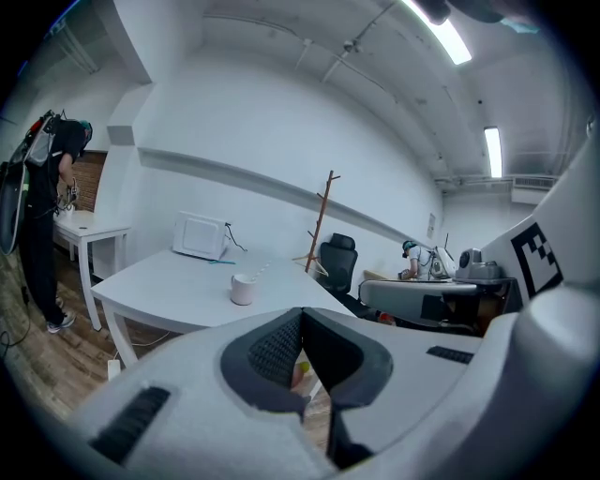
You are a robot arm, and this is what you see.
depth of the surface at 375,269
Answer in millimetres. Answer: I'd estimate 2123 millimetres.
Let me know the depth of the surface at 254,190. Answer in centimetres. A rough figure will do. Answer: Its depth is about 135 centimetres.
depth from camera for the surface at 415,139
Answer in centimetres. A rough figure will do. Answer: The surface at 415,139 sits about 179 centimetres away.
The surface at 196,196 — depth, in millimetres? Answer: Maybe 1155 millimetres.
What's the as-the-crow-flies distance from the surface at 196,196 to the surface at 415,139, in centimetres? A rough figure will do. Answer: Looks like 342 centimetres.
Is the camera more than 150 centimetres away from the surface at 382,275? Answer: Yep
